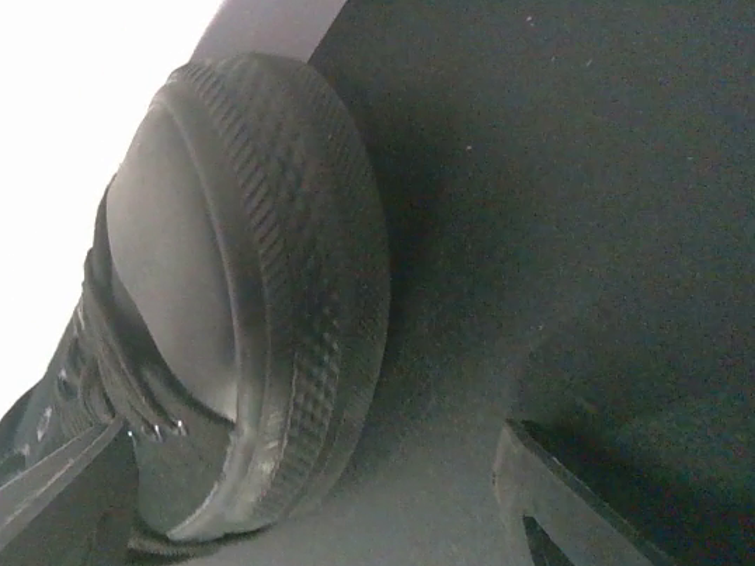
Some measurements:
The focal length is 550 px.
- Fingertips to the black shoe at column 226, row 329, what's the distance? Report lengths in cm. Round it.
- 3 centimeters
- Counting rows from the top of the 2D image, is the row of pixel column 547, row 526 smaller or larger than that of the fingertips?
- larger
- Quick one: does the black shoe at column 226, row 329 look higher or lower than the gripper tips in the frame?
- higher
